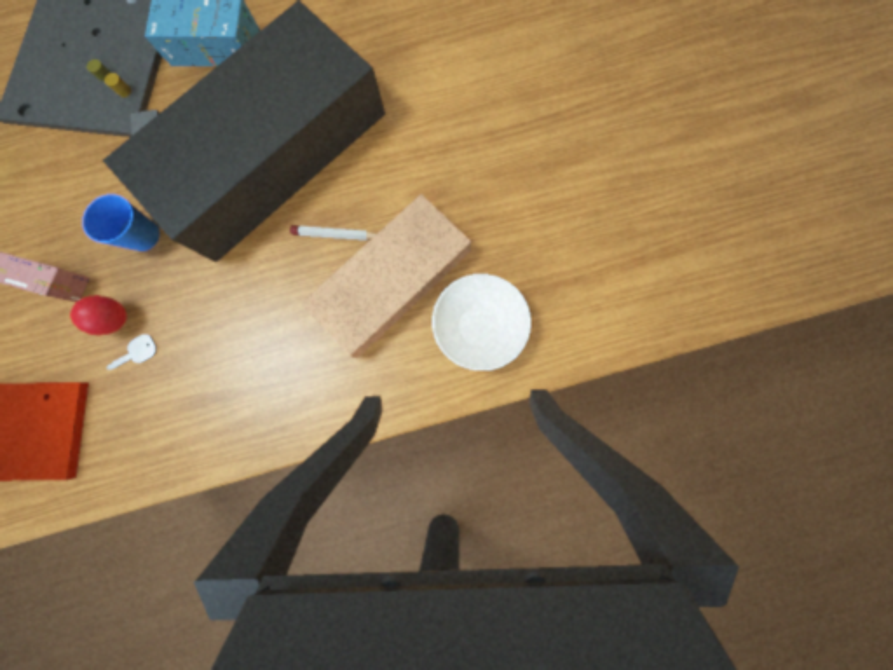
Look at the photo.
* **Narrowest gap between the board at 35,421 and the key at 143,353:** 2 cm
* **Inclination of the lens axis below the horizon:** 81°
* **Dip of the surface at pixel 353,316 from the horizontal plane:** 0°
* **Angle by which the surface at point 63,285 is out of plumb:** 0°
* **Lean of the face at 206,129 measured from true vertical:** 90°
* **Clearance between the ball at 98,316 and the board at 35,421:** 5 cm
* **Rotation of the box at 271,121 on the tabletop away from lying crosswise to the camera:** 44°
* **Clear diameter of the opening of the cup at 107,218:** 4 cm
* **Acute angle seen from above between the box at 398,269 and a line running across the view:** 44°
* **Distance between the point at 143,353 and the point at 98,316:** 5 cm
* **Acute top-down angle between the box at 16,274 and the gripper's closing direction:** 18°
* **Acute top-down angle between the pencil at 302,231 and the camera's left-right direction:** 5°
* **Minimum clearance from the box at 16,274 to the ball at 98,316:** 3 cm
